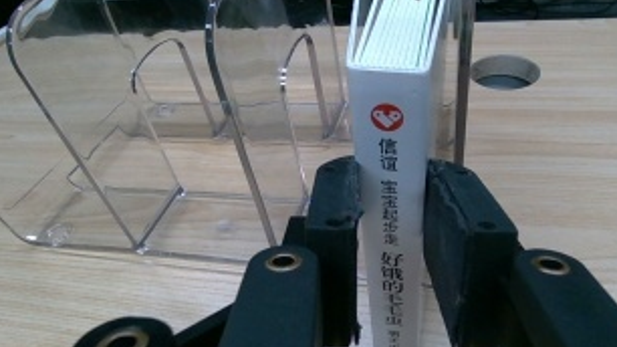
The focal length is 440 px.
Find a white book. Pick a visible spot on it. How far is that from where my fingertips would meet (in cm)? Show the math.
Where the fingertips would meet: at (390, 207), depth ≈ 11.2 cm
White book: at (396, 25), depth ≈ 9.0 cm
Ahead = object depth - fingertip depth = 9.0 - 11.2 = -2.2 cm
Right of the fingertips ≈ -0.1 cm
Down from the fingertips ≈ -3.9 cm
Straight-line distance = √(ahead² + right² + down²) = √((-2.2)² + (-0.1)² + (-3.9)²) = 4.5 cm
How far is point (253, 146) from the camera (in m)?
0.168
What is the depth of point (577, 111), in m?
0.277
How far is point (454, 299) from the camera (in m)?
0.080
